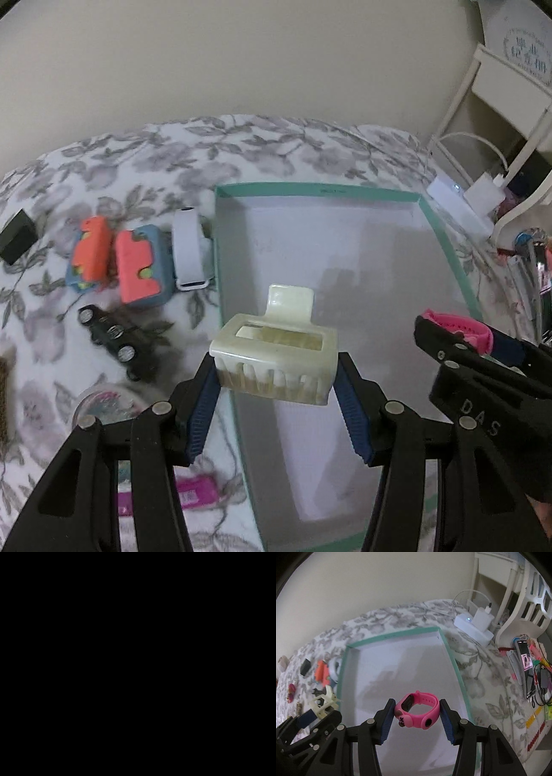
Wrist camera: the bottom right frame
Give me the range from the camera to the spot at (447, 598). 37.2 cm.
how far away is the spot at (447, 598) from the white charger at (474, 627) 25.9 cm.
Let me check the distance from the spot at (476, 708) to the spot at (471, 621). 21.4 cm.
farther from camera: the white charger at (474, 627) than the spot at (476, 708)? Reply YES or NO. YES.
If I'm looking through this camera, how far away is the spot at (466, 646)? 23.5 cm.
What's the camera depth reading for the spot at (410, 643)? 24.1 cm.
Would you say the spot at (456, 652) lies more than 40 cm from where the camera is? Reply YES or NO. NO.
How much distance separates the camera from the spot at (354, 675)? 21.0 cm.
